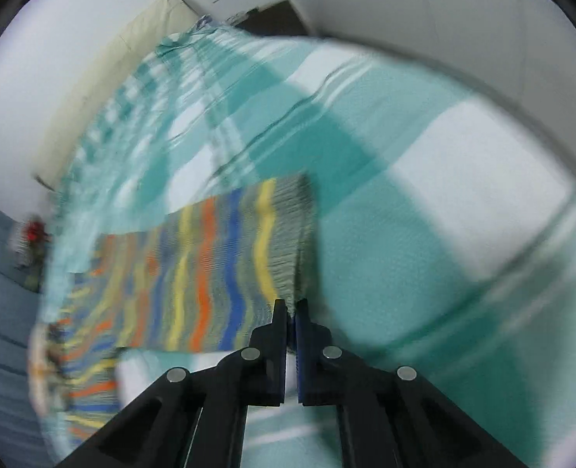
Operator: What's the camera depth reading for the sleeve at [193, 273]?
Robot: 16.8 centimetres.
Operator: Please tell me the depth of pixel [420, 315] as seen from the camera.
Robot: 8.6 centimetres.
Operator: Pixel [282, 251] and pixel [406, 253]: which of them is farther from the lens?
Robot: Pixel [282, 251].
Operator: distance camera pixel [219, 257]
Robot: 15.9 centimetres.
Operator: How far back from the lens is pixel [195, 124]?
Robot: 30.5 centimetres.
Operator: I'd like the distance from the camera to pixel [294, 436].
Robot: 9.1 centimetres.
